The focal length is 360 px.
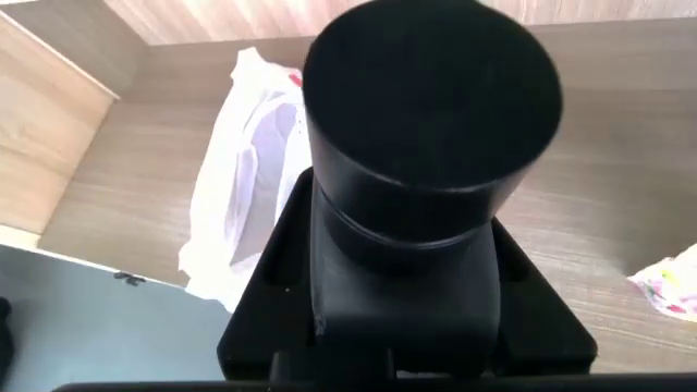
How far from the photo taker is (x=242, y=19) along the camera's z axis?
63.1 cm

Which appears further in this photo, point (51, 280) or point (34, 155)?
point (51, 280)

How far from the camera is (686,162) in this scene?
404 millimetres

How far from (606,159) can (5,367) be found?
6.718ft

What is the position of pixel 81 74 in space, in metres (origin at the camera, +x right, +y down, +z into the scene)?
(-0.507, -0.226, 0.664)

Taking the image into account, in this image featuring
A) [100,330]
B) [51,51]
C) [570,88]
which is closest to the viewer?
[570,88]

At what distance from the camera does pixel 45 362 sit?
4.392 feet

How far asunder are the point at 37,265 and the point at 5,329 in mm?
270

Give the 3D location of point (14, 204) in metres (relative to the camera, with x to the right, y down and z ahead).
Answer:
(-0.576, 0.019, 0.604)

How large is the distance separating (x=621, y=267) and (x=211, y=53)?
29.96 inches

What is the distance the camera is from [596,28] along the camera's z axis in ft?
1.604

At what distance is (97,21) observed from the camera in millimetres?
670

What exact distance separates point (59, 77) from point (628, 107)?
2.984 ft

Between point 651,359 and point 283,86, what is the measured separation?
53.2 cm

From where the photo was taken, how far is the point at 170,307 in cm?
128.3

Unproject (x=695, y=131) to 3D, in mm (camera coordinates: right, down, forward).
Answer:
(410, -74, 416)

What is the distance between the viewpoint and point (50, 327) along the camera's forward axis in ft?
4.576

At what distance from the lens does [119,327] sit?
131.0cm

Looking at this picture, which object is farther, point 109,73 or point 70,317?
point 70,317

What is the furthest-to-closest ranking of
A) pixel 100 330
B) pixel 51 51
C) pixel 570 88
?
pixel 100 330
pixel 51 51
pixel 570 88

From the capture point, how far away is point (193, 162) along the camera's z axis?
2.032 feet

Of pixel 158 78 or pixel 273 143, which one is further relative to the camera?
pixel 158 78

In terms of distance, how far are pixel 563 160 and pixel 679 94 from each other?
0.534ft
